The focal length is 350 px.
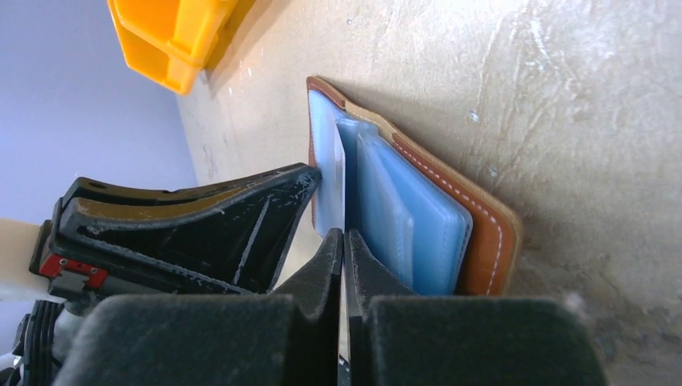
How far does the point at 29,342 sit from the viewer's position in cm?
15.4

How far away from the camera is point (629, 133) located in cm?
8.0

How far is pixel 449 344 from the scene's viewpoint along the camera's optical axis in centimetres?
3.1

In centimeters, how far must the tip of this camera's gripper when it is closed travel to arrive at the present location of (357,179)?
2.6

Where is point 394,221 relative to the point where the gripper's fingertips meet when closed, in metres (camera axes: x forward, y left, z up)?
(-0.025, -0.018, 0.007)

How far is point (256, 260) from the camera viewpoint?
0.19m

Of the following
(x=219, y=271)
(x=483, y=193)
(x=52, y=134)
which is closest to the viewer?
(x=483, y=193)

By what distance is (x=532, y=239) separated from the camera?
4.27 inches

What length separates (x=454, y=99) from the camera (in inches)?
4.73

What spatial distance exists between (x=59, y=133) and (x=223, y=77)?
485 mm

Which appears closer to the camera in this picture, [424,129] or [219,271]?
[424,129]

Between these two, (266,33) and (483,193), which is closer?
(483,193)

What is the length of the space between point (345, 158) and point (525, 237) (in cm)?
7.9

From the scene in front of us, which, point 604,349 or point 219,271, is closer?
point 604,349

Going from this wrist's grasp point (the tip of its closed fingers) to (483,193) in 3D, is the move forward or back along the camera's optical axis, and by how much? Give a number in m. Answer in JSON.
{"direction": "back", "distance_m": 0.047}

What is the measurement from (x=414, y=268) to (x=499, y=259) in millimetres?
31

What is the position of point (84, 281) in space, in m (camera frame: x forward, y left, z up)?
(0.134, 0.102, -0.032)

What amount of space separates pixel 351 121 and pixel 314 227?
10.4 centimetres

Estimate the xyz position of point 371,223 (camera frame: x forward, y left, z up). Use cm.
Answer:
(14.7, -1.0, -1.0)

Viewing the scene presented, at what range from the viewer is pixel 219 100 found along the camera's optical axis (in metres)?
0.39

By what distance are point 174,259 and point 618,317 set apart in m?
0.17

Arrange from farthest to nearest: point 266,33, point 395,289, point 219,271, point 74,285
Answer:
point 266,33 → point 219,271 → point 74,285 → point 395,289

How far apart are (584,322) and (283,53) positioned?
8.28 inches

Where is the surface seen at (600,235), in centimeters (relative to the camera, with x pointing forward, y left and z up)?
(9.1, -6.7, -1.0)

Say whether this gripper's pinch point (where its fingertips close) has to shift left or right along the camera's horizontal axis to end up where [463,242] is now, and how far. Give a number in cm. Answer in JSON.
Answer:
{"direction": "right", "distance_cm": 3.6}

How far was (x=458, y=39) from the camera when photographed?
0.368 ft

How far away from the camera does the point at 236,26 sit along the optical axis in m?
0.28
